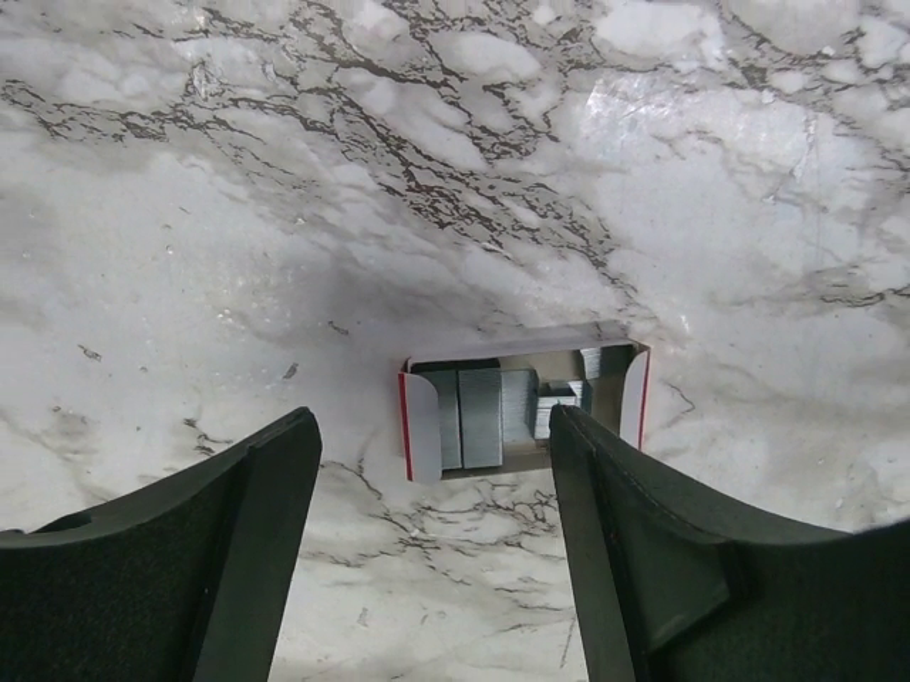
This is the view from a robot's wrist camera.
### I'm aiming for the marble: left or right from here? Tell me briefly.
Left, I think.

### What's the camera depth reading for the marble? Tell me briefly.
Around 144 millimetres.

